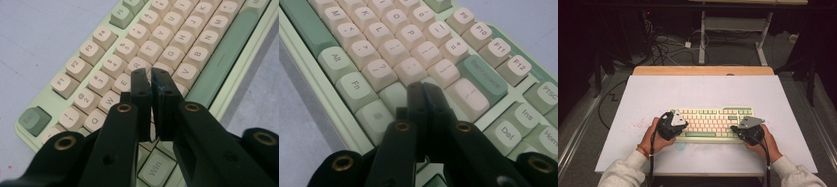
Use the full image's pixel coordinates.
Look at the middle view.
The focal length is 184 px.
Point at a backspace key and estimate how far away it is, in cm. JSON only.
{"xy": [485, 79], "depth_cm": 12.3}
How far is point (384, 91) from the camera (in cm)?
11.1
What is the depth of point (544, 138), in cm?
10.9
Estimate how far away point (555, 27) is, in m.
0.237
